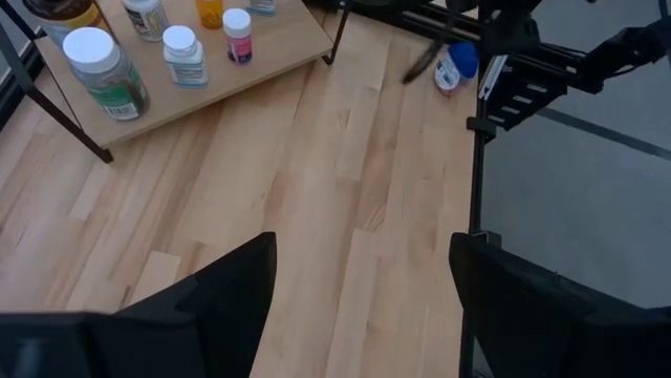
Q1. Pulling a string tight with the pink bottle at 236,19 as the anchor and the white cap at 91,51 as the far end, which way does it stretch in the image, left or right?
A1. left

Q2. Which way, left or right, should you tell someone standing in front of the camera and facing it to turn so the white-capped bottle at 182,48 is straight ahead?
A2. right

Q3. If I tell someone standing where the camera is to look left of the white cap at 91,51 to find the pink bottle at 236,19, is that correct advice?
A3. no

